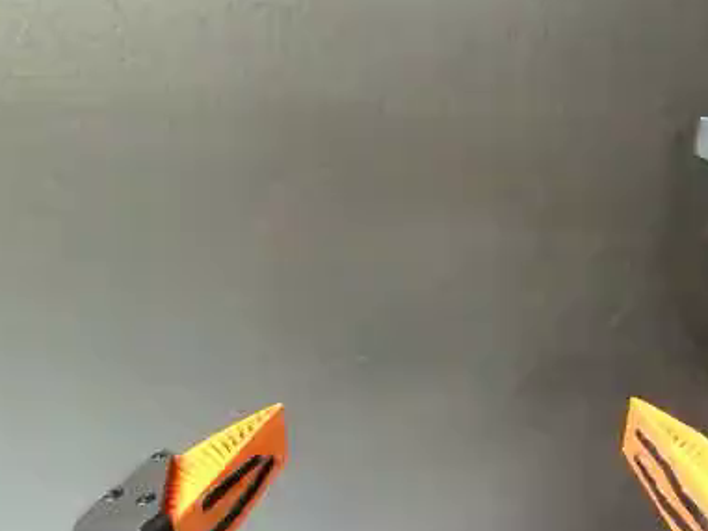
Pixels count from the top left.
1. Quick check: how far is the dark door at (x=394, y=127) from pixel (x=612, y=253) (centimetres)? Just the number.
12.8
2. What's the z-distance of the dark door at (x=394, y=127) from the camera (centimetres)? Just the number.
18.9
3. Any idea how far pixel (x=645, y=284) is from pixel (x=554, y=162) (centimetres)? Just the number.
9.4
4. Give me the range from the camera to pixel (x=645, y=284). I need it in centimetres. Just the number.
21.6
5. What is the distance between the camera and pixel (x=560, y=320) (centimetres)? Just the number.
22.9
6. distance camera pixel (x=543, y=171)
I need it in centimetres. Just the number.
19.2
7. Pixel (x=417, y=249) vs pixel (x=686, y=487), which is nearer the lens?
pixel (x=686, y=487)
8. What depth does the camera see pixel (x=612, y=253) at (centimetres)? Just the number.
20.9
